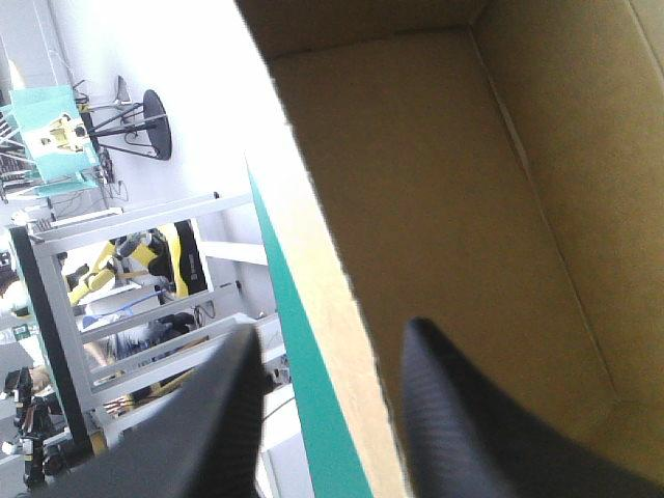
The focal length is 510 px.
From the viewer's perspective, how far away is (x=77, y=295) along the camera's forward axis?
3.79 meters

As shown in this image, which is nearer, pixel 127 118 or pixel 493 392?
pixel 493 392

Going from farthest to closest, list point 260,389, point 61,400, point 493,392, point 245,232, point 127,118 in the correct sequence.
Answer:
point 127,118
point 245,232
point 61,400
point 260,389
point 493,392

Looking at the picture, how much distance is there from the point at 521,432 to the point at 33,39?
606.4 centimetres

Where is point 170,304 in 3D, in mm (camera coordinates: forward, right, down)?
(3595, -1106, 569)

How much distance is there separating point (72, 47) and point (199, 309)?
3.38 meters

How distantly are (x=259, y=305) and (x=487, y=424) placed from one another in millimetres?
3252

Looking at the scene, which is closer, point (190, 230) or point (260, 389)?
point (260, 389)

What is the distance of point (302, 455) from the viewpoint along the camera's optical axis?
1795mm

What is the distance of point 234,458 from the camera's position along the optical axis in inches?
3.56

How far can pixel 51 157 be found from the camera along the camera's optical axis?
3.92 meters

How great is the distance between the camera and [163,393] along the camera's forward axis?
243.0cm

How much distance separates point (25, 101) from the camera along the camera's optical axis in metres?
3.76

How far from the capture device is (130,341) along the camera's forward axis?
3.78m

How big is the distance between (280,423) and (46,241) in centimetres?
120.5

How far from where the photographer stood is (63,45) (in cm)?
525.9

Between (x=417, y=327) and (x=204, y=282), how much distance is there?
151.14 inches

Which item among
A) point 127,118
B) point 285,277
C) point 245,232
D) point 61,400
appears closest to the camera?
point 285,277

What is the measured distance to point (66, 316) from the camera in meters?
2.04

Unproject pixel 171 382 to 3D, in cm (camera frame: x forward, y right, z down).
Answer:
(244.2, -74.5, 75.4)

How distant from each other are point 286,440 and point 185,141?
2.33 metres

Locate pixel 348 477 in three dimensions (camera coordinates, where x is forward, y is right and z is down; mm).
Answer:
(679, 25, 335)

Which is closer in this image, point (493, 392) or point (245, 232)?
point (493, 392)
